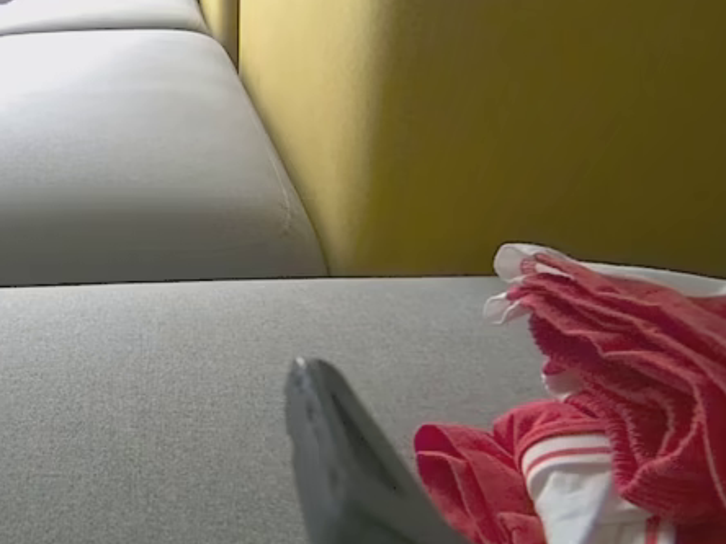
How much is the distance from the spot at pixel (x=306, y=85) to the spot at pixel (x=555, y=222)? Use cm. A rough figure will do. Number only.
28

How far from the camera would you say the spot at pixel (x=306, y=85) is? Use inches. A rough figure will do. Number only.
30

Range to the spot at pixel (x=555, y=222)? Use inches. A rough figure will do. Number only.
23

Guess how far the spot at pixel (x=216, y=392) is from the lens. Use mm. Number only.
343

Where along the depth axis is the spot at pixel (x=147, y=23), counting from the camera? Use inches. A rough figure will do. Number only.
55

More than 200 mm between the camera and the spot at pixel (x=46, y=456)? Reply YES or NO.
YES

